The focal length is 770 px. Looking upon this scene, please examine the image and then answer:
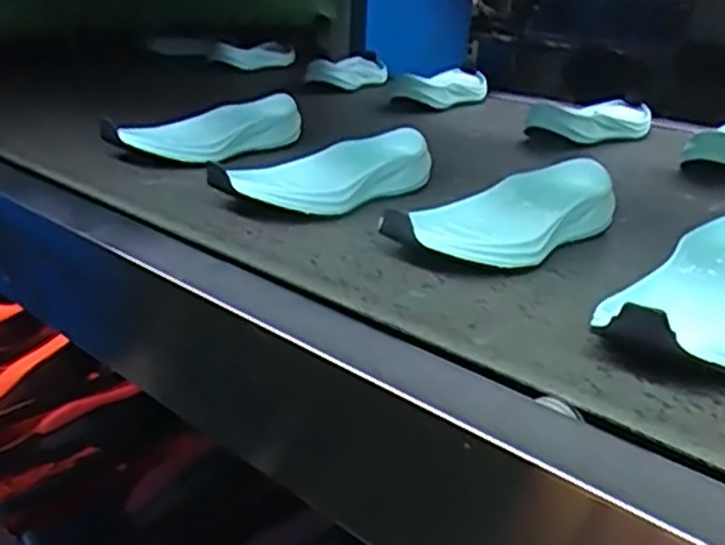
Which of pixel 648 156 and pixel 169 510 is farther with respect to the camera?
pixel 169 510

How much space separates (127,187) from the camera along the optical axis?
1.970 ft

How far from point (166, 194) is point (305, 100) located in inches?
19.85

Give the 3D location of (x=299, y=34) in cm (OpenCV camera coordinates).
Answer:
(-11.5, -43.0, 139.5)

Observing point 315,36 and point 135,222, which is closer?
point 135,222

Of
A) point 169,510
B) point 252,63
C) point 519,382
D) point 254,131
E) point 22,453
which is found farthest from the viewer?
point 252,63

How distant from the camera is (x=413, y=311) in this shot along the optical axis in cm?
43.8

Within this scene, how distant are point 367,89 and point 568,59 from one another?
1165mm

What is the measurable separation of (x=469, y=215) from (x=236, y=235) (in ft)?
0.546

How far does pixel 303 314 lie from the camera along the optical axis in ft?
1.387

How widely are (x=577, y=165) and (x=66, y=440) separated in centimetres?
81.5

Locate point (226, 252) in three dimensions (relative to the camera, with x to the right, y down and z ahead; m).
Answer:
(-0.088, -0.013, 0.503)

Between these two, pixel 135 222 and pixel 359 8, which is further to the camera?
pixel 359 8

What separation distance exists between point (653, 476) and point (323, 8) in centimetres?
119.4

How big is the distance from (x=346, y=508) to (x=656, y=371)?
0.341 metres

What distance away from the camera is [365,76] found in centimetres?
114.4

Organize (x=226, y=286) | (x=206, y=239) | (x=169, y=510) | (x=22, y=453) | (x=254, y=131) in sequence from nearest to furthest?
(x=226, y=286)
(x=206, y=239)
(x=254, y=131)
(x=169, y=510)
(x=22, y=453)

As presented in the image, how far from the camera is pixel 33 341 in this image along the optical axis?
1.289m

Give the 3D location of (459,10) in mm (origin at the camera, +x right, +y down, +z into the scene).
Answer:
(186, -501, 1473)

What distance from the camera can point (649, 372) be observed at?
381mm

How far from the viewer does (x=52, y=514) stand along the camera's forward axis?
1011mm

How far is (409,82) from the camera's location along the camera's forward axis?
39.96 inches

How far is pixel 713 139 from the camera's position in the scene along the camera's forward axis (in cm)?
76.6
